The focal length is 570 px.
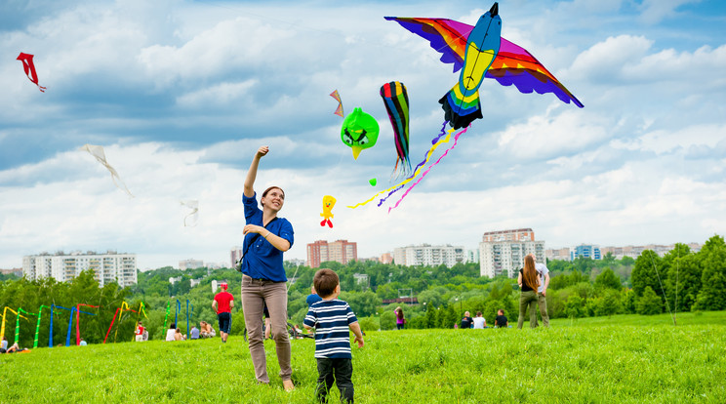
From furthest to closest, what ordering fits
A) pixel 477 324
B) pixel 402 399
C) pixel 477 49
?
1. pixel 477 324
2. pixel 477 49
3. pixel 402 399

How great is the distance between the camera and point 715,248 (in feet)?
183

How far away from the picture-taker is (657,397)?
522 cm

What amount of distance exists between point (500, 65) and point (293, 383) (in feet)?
17.2

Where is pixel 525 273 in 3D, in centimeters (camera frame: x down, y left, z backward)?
(145, -329, -1151)

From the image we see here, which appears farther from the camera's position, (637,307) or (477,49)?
(637,307)

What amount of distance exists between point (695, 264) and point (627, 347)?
183ft

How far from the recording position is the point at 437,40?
7.63 metres

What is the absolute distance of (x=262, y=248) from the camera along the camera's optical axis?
6047 millimetres

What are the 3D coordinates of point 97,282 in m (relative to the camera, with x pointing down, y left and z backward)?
(8.10, 26.76, -57.28)

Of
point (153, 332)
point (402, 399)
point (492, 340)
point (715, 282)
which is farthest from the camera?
point (153, 332)

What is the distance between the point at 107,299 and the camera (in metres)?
54.2

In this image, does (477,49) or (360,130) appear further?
(360,130)

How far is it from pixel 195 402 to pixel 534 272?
25.5 feet

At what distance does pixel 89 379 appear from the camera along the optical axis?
25.0ft

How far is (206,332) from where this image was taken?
68.6 ft

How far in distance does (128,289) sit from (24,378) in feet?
176

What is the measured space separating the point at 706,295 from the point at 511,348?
5330cm

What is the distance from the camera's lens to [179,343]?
12305 mm

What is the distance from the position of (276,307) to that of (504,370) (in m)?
2.61

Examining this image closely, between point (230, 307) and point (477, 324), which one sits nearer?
point (230, 307)

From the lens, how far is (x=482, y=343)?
27.1 ft

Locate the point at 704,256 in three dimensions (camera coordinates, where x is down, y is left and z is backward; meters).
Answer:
(5.42, -34.14, -56.97)
